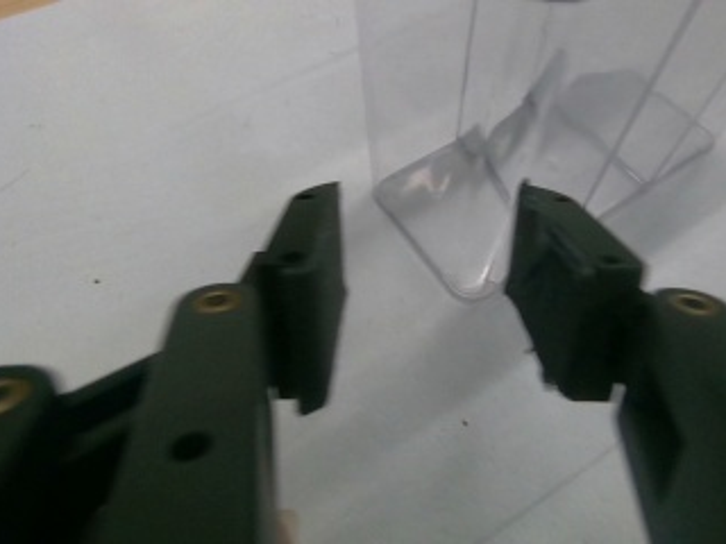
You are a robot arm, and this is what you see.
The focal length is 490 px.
> How distant is the spot at <711, 168> from the spot at <184, 82>?
A) 12.6 cm
B) 21.6 cm
B
> How distant is the spot at <652, 393> from the spot at <382, 223>?
A) 11.6 cm
B) 2.5 cm
C) 1.2 cm
D) 5.4 cm
A
> How distant is the spot at <559, 266> from the spot at <311, 434>?
A) 4.1 cm
B) 8.7 cm
B
> nearer the camera? the spot at <652, 393> or the spot at <311, 434>
A) the spot at <652, 393>
B) the spot at <311, 434>
A
> Need depth of the spot at <184, 82> from the camera.
A) 60.9 cm
B) 21.6 cm
C) 30.5 cm
D) 43.1 cm
B
> please estimate depth for the spot at <382, 223>
A) 9.2 cm
B) 17.5 cm
B
> From this vantage point, how far off is the spot at <556, 209>?
A) 14.3 cm
B) 9.7 cm
C) 20.9 cm
D) 6.6 cm
B
> From where this photo was taken, how far away is the spot at <711, 168>?
A) 8.5 cm
B) 4.1 cm
C) 17.8 cm
C
